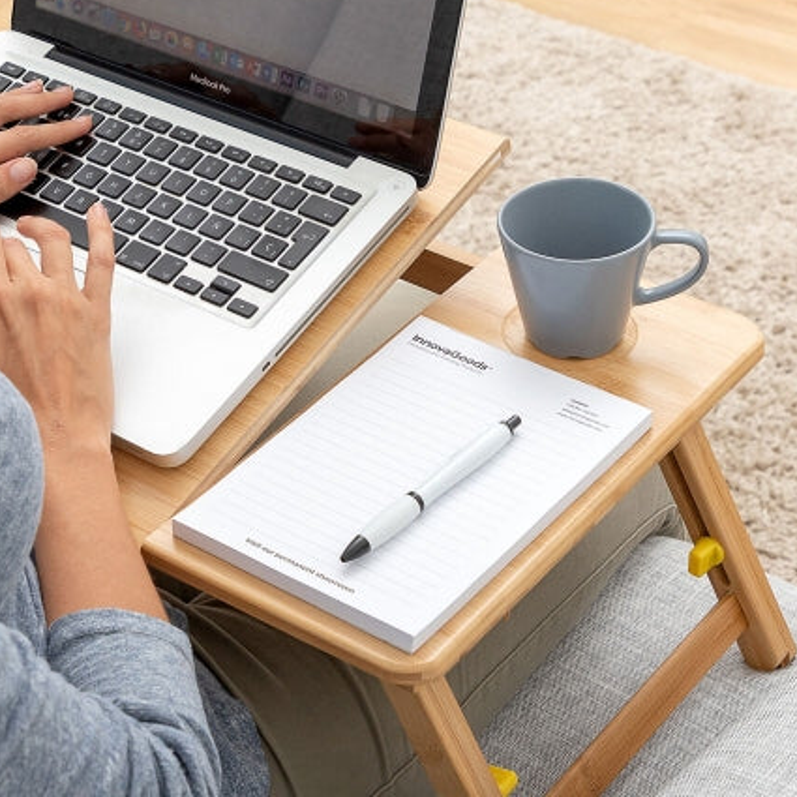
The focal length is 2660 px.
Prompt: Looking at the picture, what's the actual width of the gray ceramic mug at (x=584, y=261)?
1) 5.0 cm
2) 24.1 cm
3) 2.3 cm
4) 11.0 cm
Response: 4)

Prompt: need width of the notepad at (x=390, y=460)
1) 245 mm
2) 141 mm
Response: 2)

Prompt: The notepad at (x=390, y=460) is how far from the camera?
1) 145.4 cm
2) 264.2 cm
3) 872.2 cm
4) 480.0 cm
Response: 1)

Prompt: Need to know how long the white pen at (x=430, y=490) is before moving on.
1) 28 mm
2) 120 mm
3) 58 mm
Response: 2)

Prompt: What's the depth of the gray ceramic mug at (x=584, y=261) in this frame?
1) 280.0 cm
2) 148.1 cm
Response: 2)

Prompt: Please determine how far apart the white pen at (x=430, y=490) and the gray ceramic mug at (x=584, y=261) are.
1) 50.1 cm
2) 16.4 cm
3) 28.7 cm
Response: 2)

